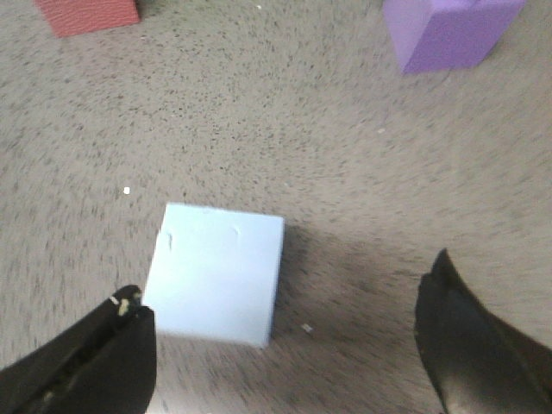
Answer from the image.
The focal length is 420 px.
Which is closer to where the photo was taken from, pixel (x=202, y=321) or pixel (x=365, y=380)?
A: pixel (x=202, y=321) B: pixel (x=365, y=380)
A
Which is closer to where the photo was taken from, pixel (x=224, y=263) or pixel (x=297, y=174)?
A: pixel (x=224, y=263) B: pixel (x=297, y=174)
A
Which is closer to where the photo was taken from, pixel (x=158, y=371) or pixel (x=443, y=29)?
A: pixel (x=158, y=371) B: pixel (x=443, y=29)
A
What depth would a depth sensor at the camera report for pixel (x=516, y=206)?
A: 2.3 inches B: 11.2 inches C: 5.1 inches D: 24.6 inches
B
